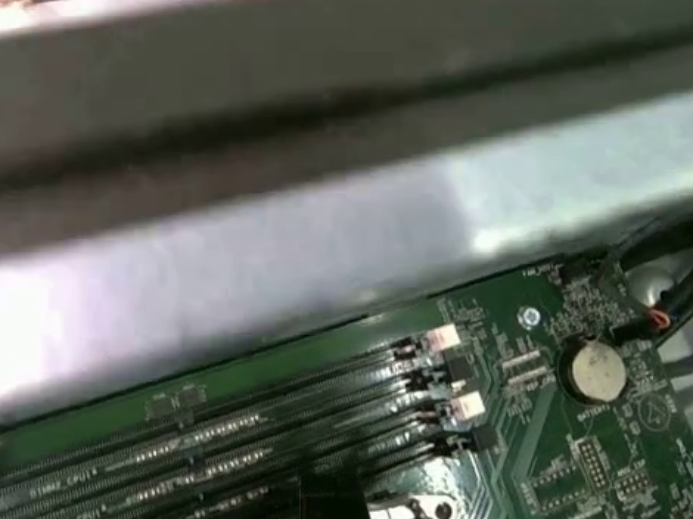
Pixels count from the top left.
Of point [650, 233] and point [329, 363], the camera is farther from point [650, 233].
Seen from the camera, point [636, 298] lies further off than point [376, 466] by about 42 mm.
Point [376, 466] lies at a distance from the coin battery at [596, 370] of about 80 mm.
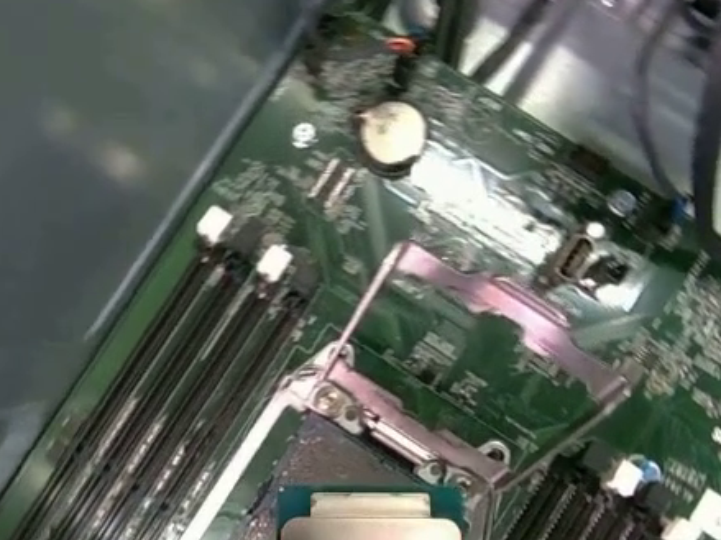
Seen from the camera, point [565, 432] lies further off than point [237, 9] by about 32 mm.
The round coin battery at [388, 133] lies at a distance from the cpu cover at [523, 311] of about 67 mm.
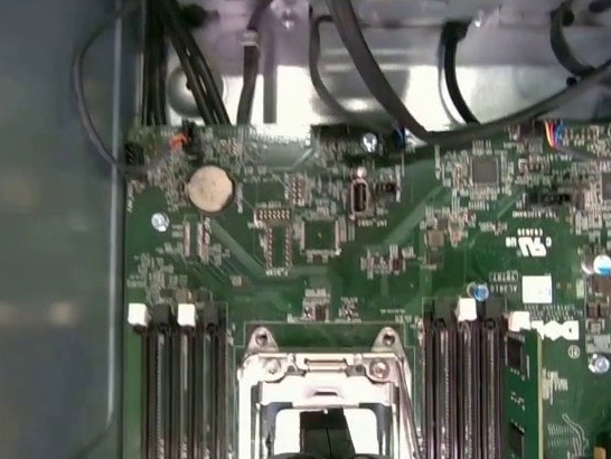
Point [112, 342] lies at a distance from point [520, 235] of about 186 mm.
